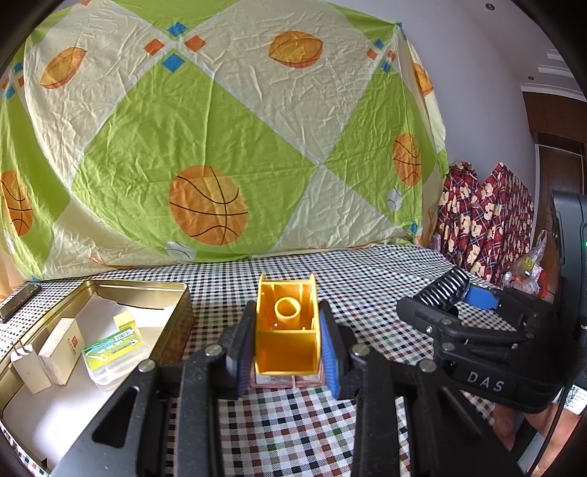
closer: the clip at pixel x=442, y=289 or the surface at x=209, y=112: clip at pixel x=442, y=289
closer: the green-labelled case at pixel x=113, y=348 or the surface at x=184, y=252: green-labelled case at pixel x=113, y=348
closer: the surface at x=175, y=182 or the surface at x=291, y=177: surface at x=175, y=182
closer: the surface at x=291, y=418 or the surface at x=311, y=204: surface at x=291, y=418
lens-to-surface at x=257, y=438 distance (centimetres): 13.0
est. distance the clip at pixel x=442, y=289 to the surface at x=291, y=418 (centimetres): 16.4
